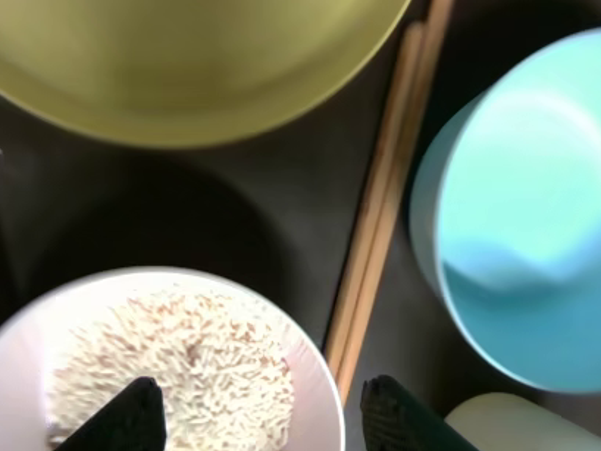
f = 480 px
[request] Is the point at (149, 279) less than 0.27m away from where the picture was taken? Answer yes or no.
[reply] Yes.
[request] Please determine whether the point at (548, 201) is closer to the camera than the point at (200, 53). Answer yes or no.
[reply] No.
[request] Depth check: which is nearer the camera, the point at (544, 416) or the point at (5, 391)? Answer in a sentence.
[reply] The point at (5, 391) is the nearer one.
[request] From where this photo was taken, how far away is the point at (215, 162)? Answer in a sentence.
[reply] It's 0.182m away.
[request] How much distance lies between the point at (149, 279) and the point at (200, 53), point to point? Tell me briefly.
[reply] About 0.086m.
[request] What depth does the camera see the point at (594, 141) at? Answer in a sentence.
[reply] It's about 0.204m away.
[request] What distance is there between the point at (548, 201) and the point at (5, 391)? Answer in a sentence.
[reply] My estimate is 0.223m.
